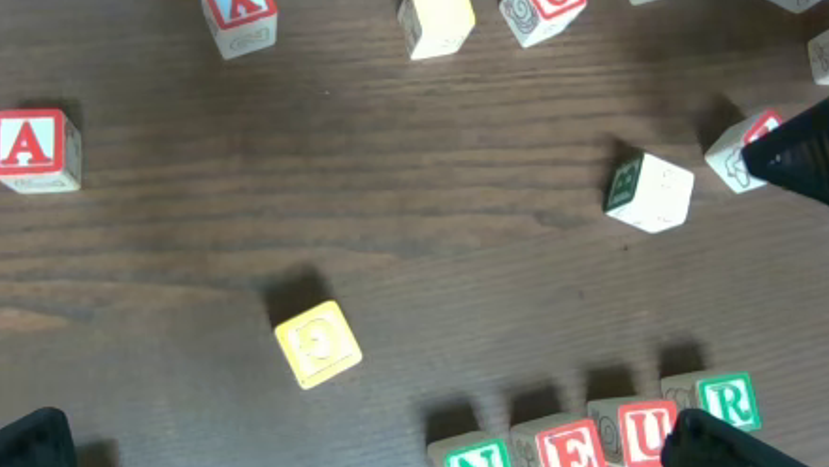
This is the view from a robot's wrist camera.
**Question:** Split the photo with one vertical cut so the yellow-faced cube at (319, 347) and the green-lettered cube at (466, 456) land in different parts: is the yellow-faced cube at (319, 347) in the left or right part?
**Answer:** left

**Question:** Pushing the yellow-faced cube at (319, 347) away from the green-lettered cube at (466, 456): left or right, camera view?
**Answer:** left

